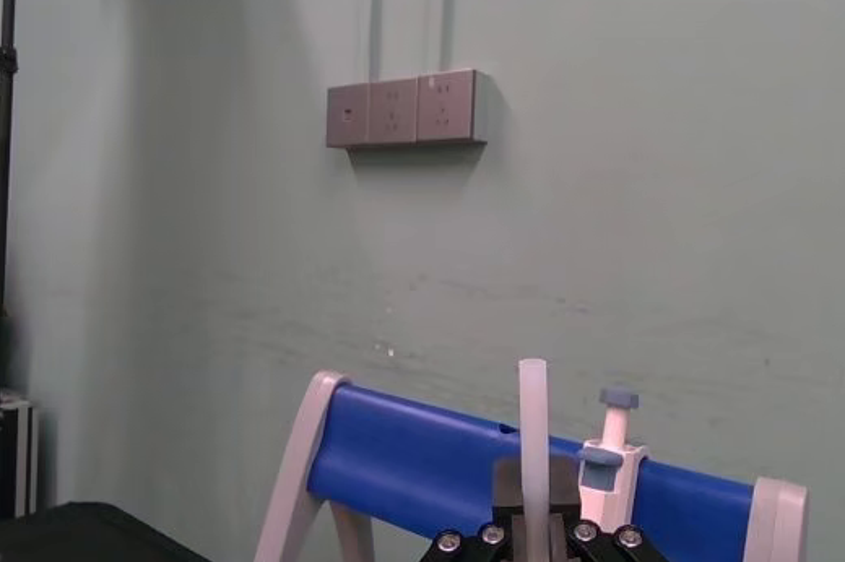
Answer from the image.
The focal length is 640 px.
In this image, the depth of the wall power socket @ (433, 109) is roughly 82 centimeters.
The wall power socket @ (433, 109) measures 9 centimeters across.
